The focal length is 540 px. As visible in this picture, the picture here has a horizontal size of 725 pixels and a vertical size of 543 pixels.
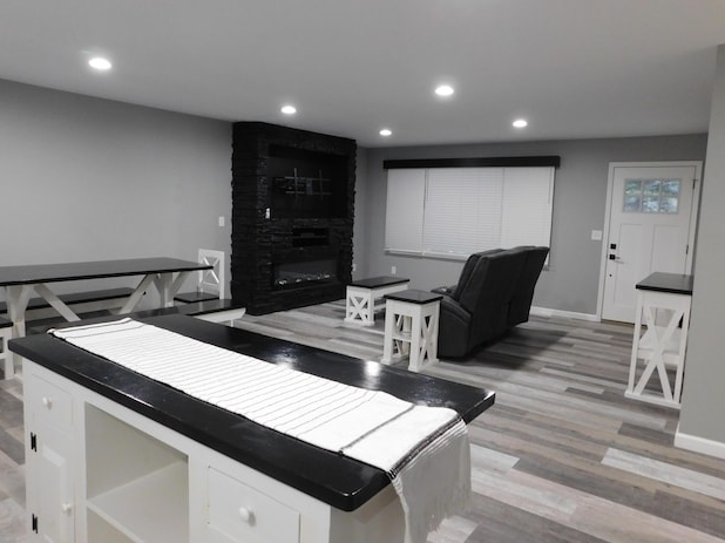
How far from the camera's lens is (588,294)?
6705 millimetres

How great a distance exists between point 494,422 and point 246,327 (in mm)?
3009

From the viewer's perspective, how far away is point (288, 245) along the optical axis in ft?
21.6

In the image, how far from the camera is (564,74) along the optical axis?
362 cm

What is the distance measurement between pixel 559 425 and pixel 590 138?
4.35 m

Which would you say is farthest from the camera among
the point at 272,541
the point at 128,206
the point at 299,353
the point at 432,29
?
the point at 128,206

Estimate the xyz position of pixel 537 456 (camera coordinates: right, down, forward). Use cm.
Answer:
(97, 103, 297)

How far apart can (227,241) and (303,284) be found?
3.84ft

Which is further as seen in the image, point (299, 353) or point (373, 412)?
point (299, 353)

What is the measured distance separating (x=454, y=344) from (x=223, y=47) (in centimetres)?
292

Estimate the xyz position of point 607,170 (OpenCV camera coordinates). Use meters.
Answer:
(2.96, -1.22, 6.48)

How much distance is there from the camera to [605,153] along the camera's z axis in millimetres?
6477

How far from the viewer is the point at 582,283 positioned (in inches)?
265

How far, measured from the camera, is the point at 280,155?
6869 millimetres

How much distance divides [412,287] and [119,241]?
422 centimetres

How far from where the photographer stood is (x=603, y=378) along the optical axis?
4412mm

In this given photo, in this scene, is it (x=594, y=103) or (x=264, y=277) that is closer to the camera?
(x=594, y=103)

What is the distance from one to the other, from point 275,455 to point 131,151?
504 centimetres

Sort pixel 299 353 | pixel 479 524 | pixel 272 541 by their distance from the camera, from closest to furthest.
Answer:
pixel 272 541, pixel 299 353, pixel 479 524

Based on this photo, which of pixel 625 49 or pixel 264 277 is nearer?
pixel 625 49

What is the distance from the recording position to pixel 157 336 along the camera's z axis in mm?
2008

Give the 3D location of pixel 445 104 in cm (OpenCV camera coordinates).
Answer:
(74, -149, 478)

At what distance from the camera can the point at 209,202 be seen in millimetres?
6163
